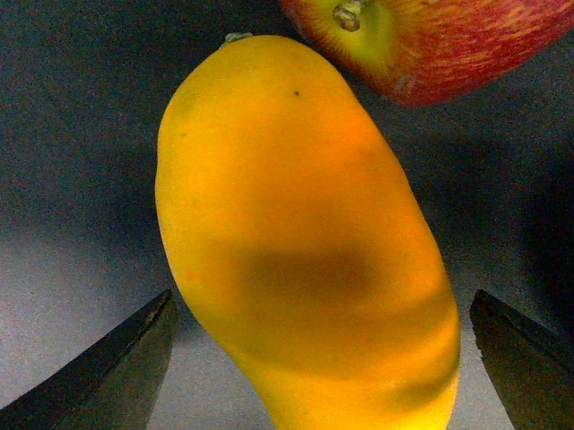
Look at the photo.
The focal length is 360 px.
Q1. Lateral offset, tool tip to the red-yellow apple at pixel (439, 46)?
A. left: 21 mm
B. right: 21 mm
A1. B

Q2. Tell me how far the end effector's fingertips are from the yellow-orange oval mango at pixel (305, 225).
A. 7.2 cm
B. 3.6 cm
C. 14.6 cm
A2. B

